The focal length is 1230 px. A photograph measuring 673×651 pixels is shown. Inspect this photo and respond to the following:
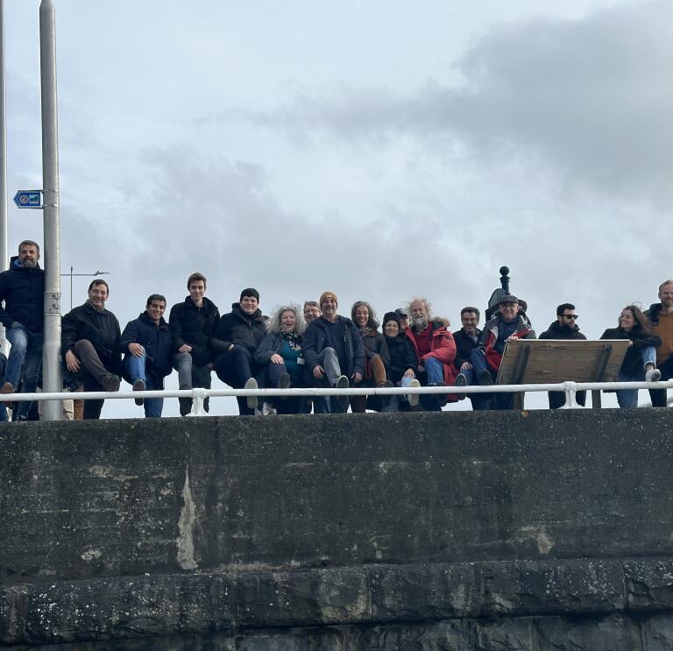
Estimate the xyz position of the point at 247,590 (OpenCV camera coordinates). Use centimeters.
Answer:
(-58, 174, 809)

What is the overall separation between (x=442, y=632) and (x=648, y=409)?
228cm

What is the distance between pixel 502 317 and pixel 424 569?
10.2ft

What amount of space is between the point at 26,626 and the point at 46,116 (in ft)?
13.7

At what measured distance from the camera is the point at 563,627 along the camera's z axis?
8.45m

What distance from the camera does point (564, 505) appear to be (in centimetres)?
879

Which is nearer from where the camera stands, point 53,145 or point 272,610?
point 272,610

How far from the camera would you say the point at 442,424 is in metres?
8.79

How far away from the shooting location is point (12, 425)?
8.41m

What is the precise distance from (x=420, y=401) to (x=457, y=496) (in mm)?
1636

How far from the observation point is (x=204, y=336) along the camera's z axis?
34.0 feet

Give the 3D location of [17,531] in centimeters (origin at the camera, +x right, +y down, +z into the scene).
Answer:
(-213, 137, 823)

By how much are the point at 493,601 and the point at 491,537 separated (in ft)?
1.69

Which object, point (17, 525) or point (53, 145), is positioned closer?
point (17, 525)

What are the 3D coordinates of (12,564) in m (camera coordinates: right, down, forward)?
(-2.15, 1.59, 8.19)

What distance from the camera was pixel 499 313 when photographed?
10.8m

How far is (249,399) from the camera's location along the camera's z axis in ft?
30.6

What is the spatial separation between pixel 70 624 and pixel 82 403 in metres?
2.24

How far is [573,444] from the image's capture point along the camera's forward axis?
891 centimetres

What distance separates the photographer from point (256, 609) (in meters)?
8.08
